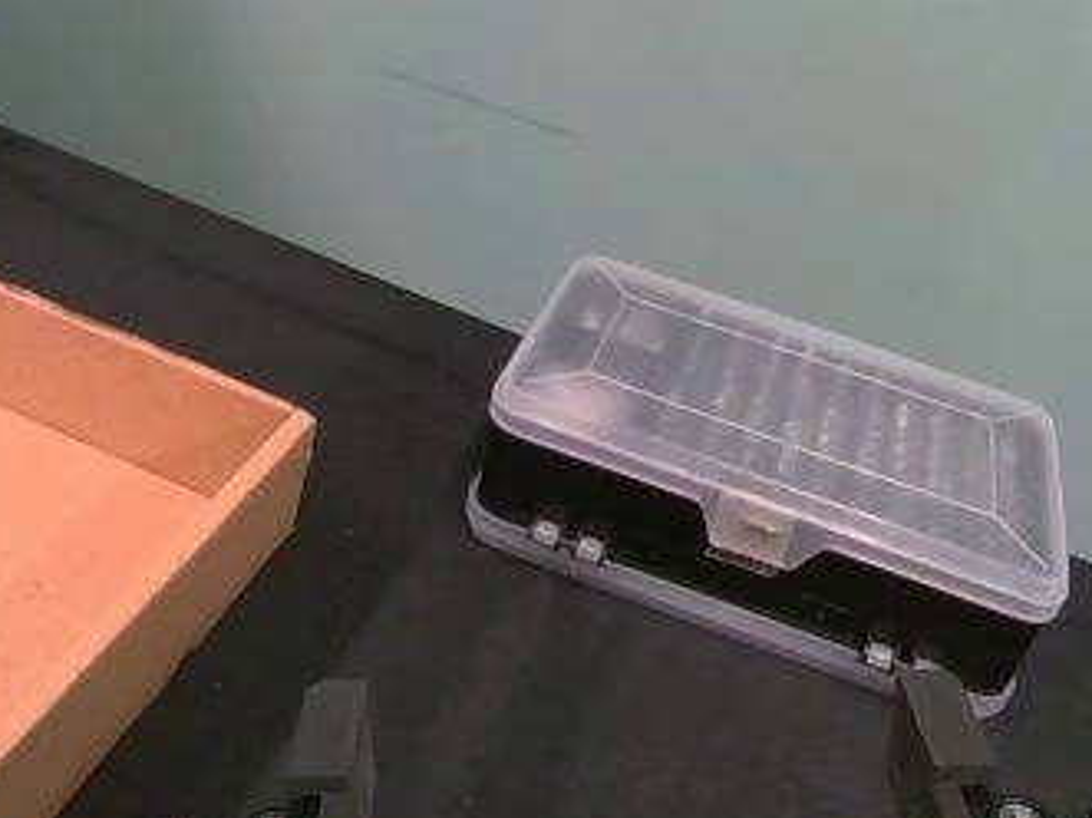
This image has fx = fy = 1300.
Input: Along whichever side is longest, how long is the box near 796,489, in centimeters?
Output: Approx. 15.3 centimeters.
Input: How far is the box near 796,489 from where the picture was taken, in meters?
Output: Approx. 0.336 meters.
